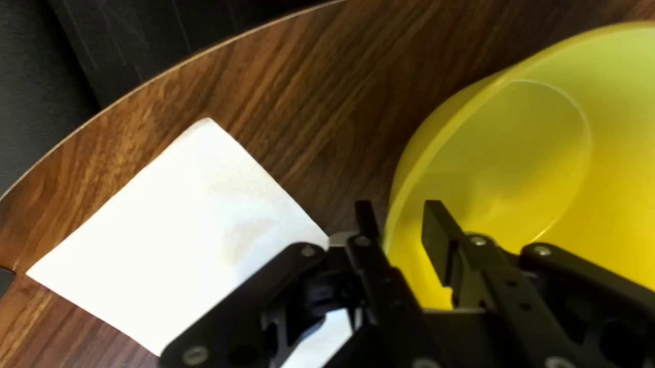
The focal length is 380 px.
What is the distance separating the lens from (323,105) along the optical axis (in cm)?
17.9

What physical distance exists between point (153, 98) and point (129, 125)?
0.017 metres

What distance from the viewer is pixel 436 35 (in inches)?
6.89

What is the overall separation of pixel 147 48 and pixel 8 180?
0.498 metres

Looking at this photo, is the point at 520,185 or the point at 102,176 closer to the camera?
the point at 102,176

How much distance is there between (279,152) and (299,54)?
0.156 feet

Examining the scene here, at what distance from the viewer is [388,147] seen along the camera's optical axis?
19.6 centimetres

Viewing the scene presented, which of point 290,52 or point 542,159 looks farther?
point 542,159

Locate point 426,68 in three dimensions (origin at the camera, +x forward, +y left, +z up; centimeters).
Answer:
(18.1, -4.7, 5.6)

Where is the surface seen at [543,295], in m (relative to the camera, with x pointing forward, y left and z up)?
(0.117, -0.066, -0.034)

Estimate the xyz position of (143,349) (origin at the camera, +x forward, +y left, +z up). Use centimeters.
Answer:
(22.5, 11.2, -9.9)

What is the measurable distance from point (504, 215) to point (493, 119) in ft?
0.198

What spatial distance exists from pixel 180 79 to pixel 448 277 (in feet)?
0.450

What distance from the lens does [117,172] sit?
0.573 feet

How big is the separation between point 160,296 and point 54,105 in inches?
33.58

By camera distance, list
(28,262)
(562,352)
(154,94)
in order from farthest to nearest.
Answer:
(28,262) > (154,94) > (562,352)

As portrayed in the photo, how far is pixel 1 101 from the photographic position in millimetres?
749

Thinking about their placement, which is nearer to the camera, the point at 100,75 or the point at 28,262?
the point at 28,262

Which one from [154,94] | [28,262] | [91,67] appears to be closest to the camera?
[154,94]

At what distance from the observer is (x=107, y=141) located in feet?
0.550

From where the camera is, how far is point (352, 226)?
0.704 feet

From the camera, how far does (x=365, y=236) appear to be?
129mm

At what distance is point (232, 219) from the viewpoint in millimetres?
196
